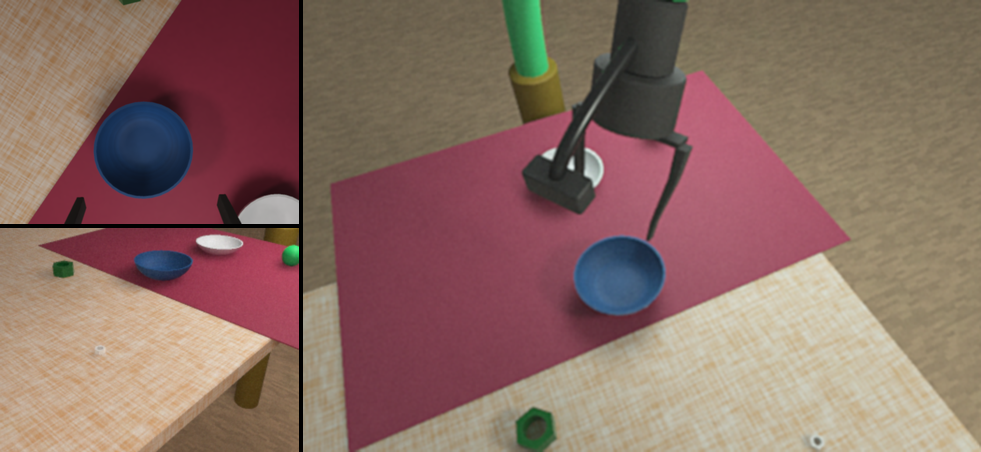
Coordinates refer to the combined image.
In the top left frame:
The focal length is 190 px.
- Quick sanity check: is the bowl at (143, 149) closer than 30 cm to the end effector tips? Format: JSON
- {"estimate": true}
